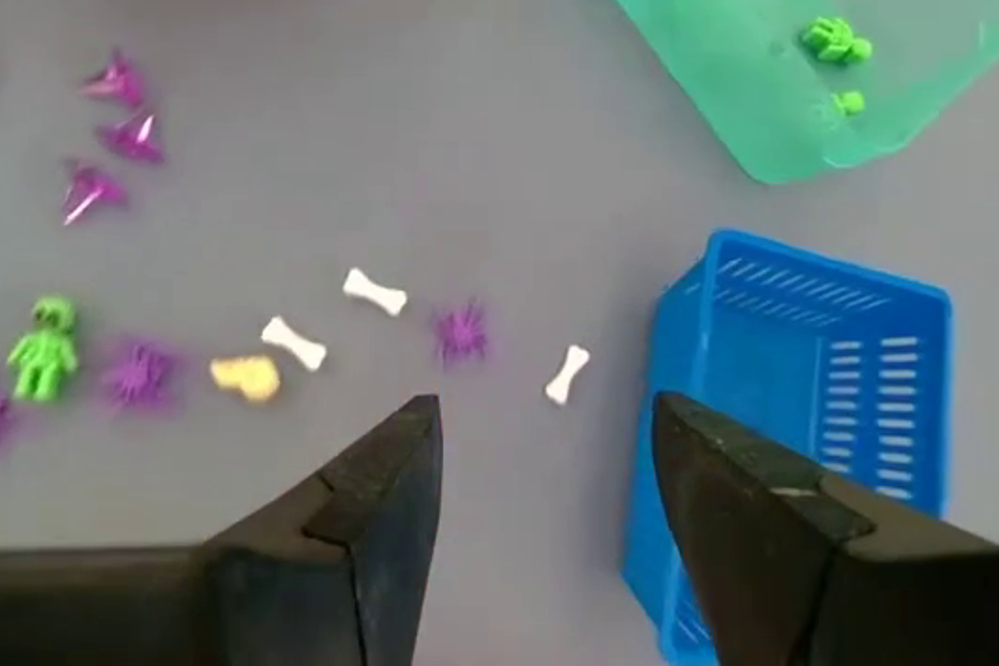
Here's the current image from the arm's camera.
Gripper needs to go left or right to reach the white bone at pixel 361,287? Looks like left.
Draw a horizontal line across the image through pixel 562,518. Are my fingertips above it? Yes.
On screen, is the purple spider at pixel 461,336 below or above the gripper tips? In the camera image, the purple spider at pixel 461,336 is above the gripper tips.
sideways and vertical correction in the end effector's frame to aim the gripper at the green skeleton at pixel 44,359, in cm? It's 16 centimetres to the left and 3 centimetres down in the gripper's frame.
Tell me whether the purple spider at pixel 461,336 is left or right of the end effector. Left.
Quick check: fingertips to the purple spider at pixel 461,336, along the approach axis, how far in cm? Roughly 14 centimetres.
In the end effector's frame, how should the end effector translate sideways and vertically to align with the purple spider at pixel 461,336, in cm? The in-plane displacement from the gripper axis to the purple spider at pixel 461,336 amounts to 2 centimetres to the left and 4 centimetres down.
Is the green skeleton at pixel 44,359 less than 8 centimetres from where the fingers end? No
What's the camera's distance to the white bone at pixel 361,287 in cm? I'd say 24 centimetres.
